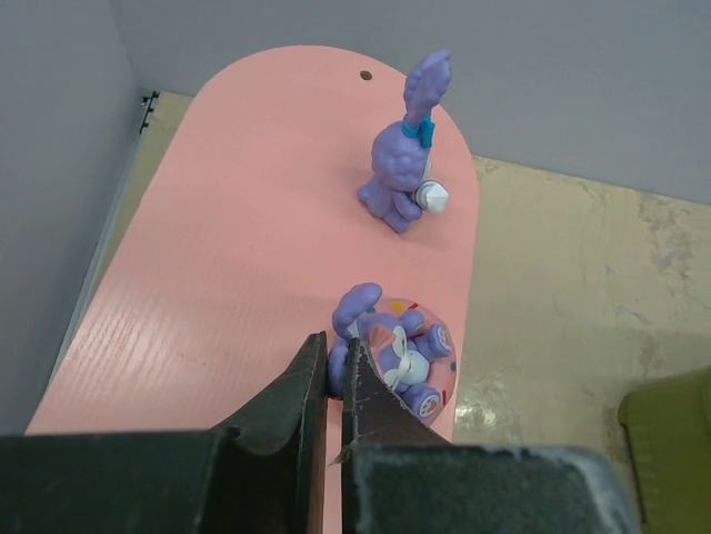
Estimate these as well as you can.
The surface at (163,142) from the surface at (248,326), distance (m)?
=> 0.54m.
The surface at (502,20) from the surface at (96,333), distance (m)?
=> 0.56m.
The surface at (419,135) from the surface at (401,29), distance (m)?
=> 0.43m.
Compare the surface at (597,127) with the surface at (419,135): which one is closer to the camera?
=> The surface at (419,135).
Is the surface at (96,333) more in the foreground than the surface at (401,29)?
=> Yes.
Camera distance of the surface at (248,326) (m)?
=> 0.20m.
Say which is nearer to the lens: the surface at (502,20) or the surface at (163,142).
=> The surface at (502,20).
